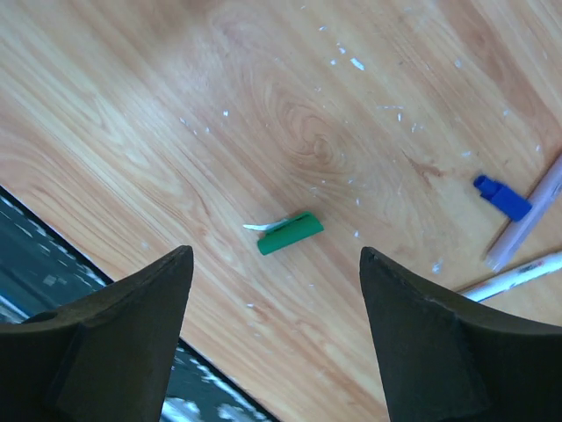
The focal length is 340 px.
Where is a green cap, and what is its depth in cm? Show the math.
Location: (290, 234)
Edges: (259, 248), (317, 219)
Size in the image = √((317 - 259)² + (248 - 219)²) = 65 px
True size ≈ 4.0 cm
Distance from the camera = focal length · true size / size in the image = 340 · 4.0 / 65 = 20.9 cm
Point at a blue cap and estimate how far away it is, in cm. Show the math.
Location: (502, 197)
Edges: (476, 177), (525, 214)
Size in the image = √((525 - 476)² + (214 - 177)²) = 61 px
True size ≈ 3.5 cm
Distance from the camera = focal length · true size / size in the image = 340 · 3.5 / 61 = 19.5 cm
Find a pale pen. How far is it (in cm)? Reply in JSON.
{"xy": [531, 211], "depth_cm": 19.8}
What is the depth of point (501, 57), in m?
0.182
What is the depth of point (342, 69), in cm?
18.7
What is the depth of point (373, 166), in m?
0.203
